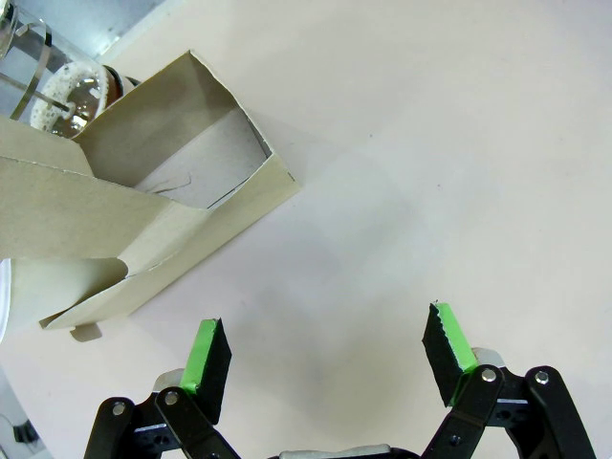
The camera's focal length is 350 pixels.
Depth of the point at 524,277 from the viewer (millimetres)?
Around 216 millimetres
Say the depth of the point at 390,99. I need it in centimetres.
Around 23.7 centimetres
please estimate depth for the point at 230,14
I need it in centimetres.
Around 26.0 centimetres
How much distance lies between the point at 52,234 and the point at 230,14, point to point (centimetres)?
Around 25.4 centimetres
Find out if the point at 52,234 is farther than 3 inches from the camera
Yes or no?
Yes
